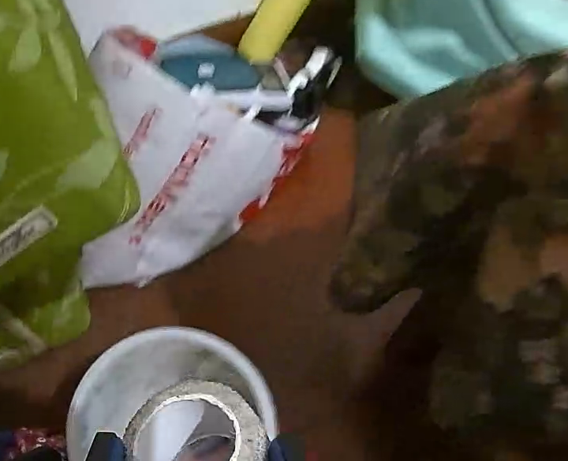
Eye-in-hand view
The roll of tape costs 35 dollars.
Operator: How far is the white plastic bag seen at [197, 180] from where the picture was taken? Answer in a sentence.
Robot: It's 21.6 in away.
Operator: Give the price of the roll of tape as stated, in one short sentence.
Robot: The roll of tape costs 35 dollars.
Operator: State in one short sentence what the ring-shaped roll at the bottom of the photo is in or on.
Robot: The ring-shaped roll is in the round white container.
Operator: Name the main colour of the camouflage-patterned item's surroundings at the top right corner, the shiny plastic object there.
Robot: Light turquoise
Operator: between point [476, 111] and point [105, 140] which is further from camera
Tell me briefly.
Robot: point [105, 140]
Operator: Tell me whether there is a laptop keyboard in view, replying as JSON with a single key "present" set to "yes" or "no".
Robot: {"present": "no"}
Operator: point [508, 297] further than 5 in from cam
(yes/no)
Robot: yes
